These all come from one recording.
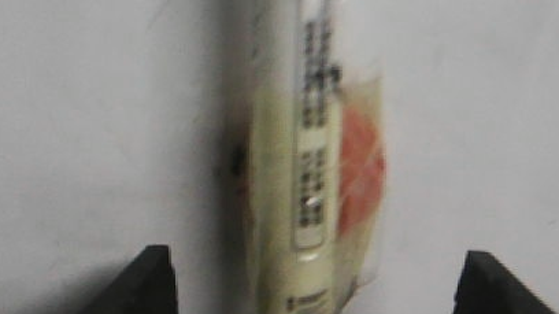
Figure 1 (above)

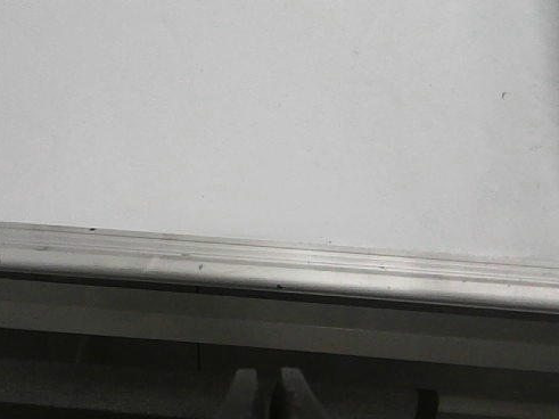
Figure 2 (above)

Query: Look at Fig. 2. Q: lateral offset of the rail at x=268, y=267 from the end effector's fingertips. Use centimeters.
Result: 0.2 cm right
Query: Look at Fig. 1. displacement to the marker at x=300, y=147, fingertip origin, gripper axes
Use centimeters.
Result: 0.3 cm left, 2.6 cm up and 0.5 cm forward
